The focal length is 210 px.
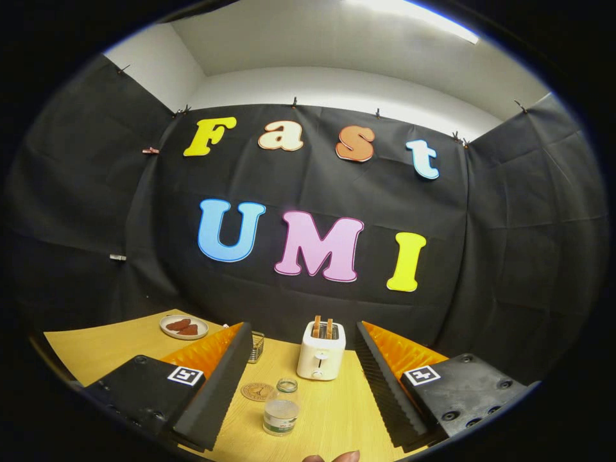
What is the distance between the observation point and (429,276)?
2.669 ft

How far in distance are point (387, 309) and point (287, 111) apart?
50.19 inches

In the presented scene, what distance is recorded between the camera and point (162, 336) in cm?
51.8

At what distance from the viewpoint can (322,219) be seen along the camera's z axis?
2.890 feet

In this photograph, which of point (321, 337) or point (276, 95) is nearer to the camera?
point (321, 337)

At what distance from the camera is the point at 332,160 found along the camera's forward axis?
37.04 inches

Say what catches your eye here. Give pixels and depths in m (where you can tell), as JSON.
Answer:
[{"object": "bottle", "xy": [281, 416]}, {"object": "cup", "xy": [287, 384]}, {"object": "table", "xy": [333, 410]}, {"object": "plate", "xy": [183, 326], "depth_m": 0.635}, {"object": "coaster", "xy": [258, 391], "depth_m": 0.346}, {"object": "toaster", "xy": [320, 350], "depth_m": 0.446}]

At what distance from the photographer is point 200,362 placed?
7.7 cm

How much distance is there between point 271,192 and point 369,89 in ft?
3.59

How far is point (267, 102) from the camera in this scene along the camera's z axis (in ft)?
3.55

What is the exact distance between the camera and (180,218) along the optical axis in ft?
3.02

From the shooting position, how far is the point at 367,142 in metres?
0.96

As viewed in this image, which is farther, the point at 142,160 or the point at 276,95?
the point at 276,95

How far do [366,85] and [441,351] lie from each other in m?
1.90

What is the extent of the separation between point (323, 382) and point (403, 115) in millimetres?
1527

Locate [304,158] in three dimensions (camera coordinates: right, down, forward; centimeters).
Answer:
(-1.6, -39.9, 94.9)

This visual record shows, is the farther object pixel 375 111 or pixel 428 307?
pixel 375 111

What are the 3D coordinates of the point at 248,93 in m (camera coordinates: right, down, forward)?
(-0.413, -1.109, 1.119)
